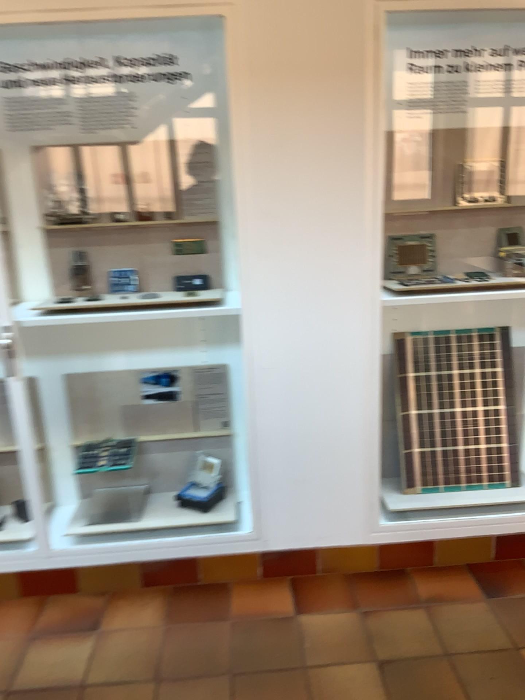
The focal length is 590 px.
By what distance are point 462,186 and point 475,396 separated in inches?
36.3

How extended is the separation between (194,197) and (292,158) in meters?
0.49

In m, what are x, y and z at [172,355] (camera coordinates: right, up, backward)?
(-0.39, -0.06, -2.57)

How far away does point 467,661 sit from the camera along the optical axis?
1.99 m

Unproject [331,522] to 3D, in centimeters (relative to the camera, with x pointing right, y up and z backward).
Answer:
(29, -74, -242)

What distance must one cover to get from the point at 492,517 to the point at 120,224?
199cm

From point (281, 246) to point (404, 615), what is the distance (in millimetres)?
1448

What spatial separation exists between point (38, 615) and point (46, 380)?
94 centimetres

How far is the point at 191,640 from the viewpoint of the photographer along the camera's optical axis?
6.96 feet

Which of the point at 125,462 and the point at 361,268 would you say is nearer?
the point at 361,268

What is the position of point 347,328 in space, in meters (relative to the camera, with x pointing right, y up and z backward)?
(0.32, 0.05, -2.20)

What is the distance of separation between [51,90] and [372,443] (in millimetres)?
1908

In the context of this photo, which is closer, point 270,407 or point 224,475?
point 270,407

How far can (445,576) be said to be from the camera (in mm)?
2396

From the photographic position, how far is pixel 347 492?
2383mm

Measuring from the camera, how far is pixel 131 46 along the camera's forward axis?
7.21 feet

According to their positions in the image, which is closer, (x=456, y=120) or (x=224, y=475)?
(x=456, y=120)

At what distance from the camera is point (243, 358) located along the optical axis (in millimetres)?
2230

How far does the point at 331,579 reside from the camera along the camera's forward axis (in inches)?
94.6

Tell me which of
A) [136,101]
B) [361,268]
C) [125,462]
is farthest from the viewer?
[125,462]

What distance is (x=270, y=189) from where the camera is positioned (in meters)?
2.06

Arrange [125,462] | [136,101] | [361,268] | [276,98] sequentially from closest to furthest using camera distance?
[276,98] → [361,268] → [136,101] → [125,462]

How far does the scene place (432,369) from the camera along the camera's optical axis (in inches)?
104
